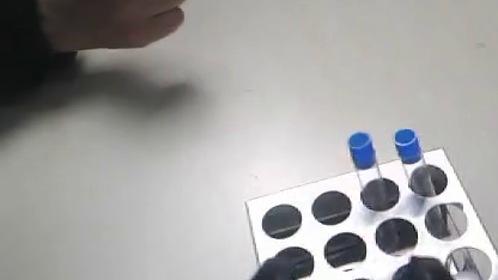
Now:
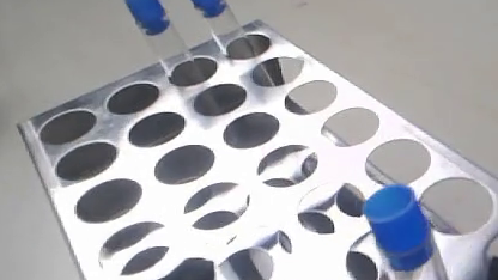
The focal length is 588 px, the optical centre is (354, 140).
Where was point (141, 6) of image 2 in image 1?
[359, 150]
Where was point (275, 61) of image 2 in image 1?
[447, 205]
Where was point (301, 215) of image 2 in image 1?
out of view
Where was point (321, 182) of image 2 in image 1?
out of view
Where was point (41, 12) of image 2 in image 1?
out of view
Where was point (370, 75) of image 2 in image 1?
out of view
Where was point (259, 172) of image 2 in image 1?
out of view
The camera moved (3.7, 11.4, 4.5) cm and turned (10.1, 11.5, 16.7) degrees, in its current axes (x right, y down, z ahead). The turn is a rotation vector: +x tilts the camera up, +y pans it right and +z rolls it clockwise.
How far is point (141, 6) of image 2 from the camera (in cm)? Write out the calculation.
Same point in image 1: (359, 150)
Lens distortion: small
With the camera's turn undone = (359, 150) rotated by (-10.1, -11.5, -16.7) degrees = (258, 271)
Disparity in y = 271 - 6 = 265 px
Pixels from centre = 271 - 140 = 131 px
Depth = (focal length * move down - pixels from centre * move ahead) / disparity = (588 * 11.4 - 131 * 4.5) / 265 = (6703.2 - 589.5) / 265 = 6113.7 / 265 = 23.1 cm
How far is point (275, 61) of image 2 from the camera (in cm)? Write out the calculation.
Same point in image 1: (447, 205)
Lens distortion: small
With the camera's turn undone = (447, 205) rotated by (-10.1, -11.5, -16.7) degrees = (361, 297)
Disparity in y = 297 - 61 = 236 px
Pixels from centre = 297 - 140 = 157 px
Depth = (focal length * move down - pixels from centre * move ahead) / disparity = (588 * 11.4 - 157 * 4.5) / 236 = (6703.2 - 706.5) / 236 = 5996.7 / 236 = 25.4 cm
